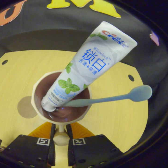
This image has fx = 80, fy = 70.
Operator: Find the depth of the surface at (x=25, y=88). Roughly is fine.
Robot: 17 cm
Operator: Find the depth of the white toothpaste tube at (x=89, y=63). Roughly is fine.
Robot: 7 cm
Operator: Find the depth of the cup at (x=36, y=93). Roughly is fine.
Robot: 8 cm
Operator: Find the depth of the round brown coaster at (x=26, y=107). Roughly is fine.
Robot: 15 cm
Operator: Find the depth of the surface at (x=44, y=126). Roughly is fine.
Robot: 9 cm
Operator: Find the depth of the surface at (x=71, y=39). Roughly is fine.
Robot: 37 cm
